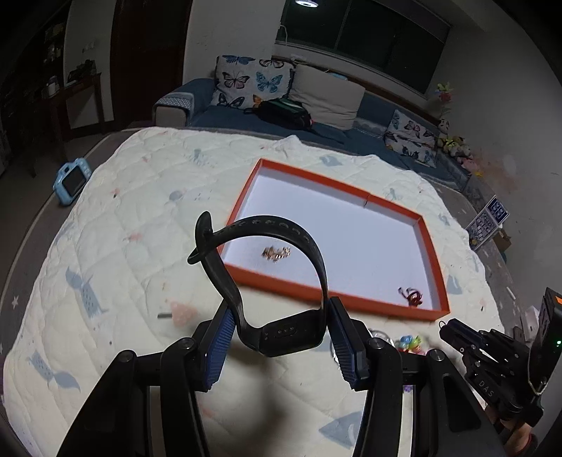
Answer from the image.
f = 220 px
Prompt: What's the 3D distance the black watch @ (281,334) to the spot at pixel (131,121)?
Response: about 261.5 centimetres

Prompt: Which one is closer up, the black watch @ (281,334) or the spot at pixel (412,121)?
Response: the black watch @ (281,334)

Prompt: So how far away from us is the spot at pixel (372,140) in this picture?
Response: about 162.3 centimetres

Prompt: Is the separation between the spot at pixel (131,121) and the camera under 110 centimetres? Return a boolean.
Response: false

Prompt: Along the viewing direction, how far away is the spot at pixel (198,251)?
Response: about 8.7 centimetres

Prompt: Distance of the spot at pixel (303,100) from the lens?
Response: about 146.4 centimetres

